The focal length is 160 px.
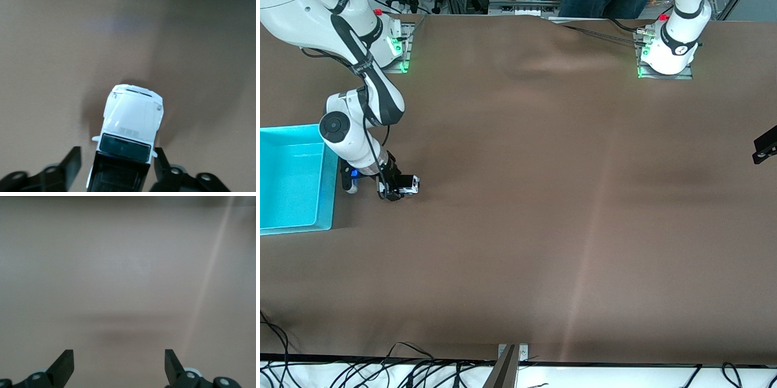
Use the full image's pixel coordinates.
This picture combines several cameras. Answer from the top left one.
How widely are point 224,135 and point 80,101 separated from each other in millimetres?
154

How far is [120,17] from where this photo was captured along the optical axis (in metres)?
0.145

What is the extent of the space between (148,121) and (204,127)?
7.3cm

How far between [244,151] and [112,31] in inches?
7.18

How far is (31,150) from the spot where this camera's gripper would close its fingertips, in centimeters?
10.1

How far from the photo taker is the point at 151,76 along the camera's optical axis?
15.3 cm

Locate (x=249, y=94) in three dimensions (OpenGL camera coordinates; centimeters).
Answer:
(11.9, 0.2, -15.1)

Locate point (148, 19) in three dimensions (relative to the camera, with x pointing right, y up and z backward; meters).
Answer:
(0.018, 0.073, -0.144)

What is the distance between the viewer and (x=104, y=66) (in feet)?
0.504

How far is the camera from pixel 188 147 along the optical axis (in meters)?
0.164

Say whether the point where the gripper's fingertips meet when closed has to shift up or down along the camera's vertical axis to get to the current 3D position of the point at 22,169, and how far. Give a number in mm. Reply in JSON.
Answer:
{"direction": "down", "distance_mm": 26}

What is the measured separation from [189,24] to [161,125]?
0.331 feet

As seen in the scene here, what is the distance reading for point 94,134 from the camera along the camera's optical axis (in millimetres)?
167

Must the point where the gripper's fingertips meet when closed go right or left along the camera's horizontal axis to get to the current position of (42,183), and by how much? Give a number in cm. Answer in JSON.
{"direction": "left", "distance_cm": 4.5}

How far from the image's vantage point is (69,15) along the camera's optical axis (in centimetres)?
14.7

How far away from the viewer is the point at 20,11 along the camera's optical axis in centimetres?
14.9

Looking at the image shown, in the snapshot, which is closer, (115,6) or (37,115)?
(115,6)

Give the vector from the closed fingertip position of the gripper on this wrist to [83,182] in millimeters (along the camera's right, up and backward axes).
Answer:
(-43, -40, -14)

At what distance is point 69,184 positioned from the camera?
12.4cm

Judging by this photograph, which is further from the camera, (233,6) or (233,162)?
(233,162)

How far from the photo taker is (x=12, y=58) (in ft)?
0.516

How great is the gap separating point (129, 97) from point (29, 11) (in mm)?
130

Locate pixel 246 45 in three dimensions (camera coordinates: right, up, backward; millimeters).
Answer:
(110, 48, -143)

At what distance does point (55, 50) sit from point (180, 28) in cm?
12.4
